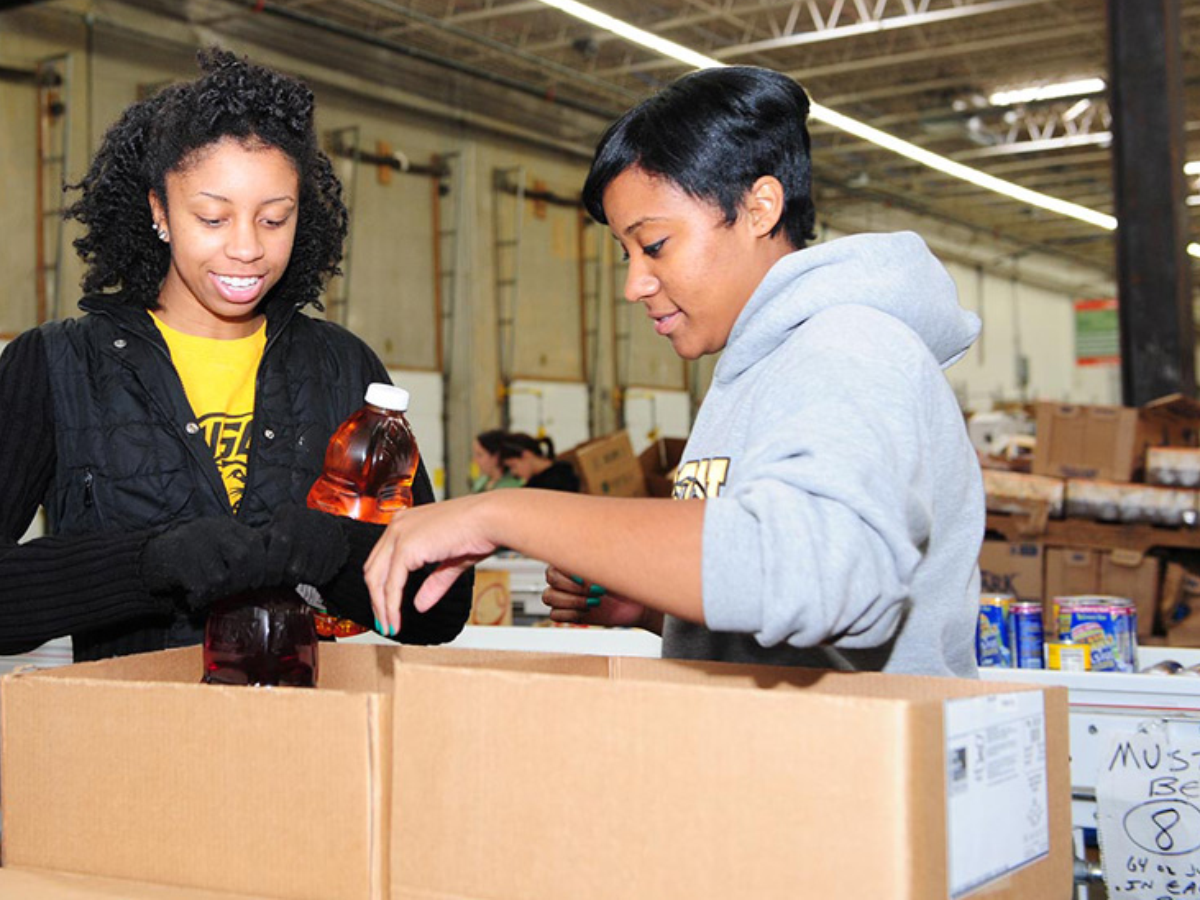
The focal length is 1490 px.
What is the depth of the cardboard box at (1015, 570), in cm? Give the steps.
Endpoints: (979, 570), (1044, 570)
Real span ≈ 21.5 cm
Span in pixels = 1044 − 979 = 65 px
Distance = focal length × real span ÷ span in pixels = 1490 × 21.5 ÷ 65 = 492.8 cm
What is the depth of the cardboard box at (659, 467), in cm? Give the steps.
Endpoints: (666, 437), (648, 497)
Real span ≈ 35.1 cm
Span in pixels = √((666 − 648)² + (497 − 437)²) = 63 px
Distance = focal length × real span ÷ span in pixels = 1490 × 35.1 ÷ 63 = 830.1 cm
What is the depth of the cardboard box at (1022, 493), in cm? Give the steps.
Endpoints: (984, 489), (1064, 499)
Real span ≈ 27.0 cm
Span in pixels = √((1064 − 984)² + (499 − 489)²) = 81 px
Distance = focal length × real span ÷ span in pixels = 1490 × 27.0 ÷ 81 = 496.7 cm
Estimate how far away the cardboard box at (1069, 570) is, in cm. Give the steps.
Endpoints: (1044, 573), (1101, 573)
Real span ≈ 18.9 cm
Span in pixels = 1101 − 1044 = 57 px
Distance = focal length × real span ÷ span in pixels = 1490 × 18.9 ÷ 57 = 494.1 cm
